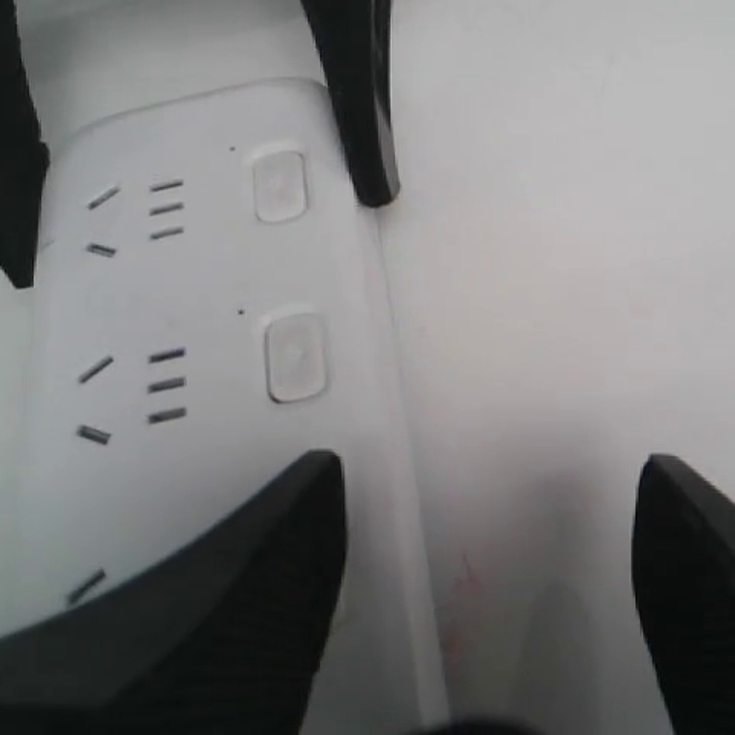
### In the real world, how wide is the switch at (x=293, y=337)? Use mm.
11 millimetres.

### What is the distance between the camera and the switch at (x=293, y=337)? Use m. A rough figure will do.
0.15 metres.

